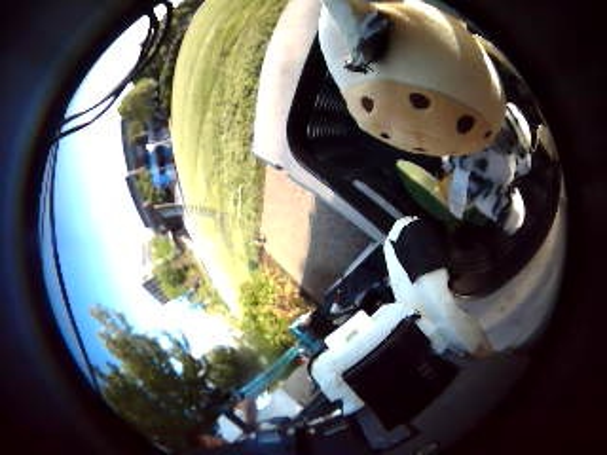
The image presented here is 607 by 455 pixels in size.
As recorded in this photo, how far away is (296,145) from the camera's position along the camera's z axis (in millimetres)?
159

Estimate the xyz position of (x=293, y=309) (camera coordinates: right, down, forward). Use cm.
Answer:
(-12.5, 117.9, 178.4)

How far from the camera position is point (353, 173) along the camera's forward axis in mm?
177

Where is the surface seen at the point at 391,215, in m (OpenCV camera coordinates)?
(0.101, -0.010, 0.146)

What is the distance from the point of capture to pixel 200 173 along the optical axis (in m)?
2.974

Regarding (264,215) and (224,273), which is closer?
(264,215)

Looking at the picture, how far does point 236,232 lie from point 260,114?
2495 millimetres

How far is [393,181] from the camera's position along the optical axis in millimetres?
200

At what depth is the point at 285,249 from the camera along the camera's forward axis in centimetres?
166.0

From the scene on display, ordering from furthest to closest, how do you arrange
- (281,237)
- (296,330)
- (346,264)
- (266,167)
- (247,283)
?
1. (247,283)
2. (281,237)
3. (266,167)
4. (346,264)
5. (296,330)

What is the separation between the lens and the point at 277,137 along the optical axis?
0.341 metres

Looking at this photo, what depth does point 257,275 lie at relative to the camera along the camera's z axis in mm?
2011

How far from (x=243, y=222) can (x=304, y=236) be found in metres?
1.225

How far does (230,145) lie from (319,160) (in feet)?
6.155

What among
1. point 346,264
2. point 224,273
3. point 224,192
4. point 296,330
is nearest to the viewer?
point 296,330

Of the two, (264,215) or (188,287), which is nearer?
(264,215)

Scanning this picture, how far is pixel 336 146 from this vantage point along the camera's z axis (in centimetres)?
20.0

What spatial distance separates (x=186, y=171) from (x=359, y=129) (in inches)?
194.56

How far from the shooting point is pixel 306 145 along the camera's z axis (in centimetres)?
16.8

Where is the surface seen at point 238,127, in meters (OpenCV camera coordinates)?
(-0.691, -1.033, 1.290)

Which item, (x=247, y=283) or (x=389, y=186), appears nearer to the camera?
(x=389, y=186)

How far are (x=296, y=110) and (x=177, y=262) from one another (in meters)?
6.642

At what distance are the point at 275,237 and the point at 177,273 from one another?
17.726ft
